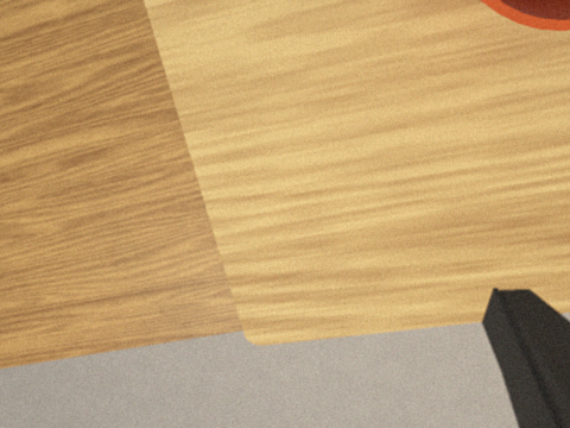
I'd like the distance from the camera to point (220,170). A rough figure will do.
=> Looks like 28 centimeters.
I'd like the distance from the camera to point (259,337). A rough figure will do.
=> Looks like 32 centimeters.
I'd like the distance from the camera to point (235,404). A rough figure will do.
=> Looks like 157 centimeters.
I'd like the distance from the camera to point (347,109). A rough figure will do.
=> Looks like 26 centimeters.
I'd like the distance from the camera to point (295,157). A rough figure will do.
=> Looks like 27 centimeters.
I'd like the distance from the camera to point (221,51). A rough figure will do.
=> Looks like 25 centimeters.
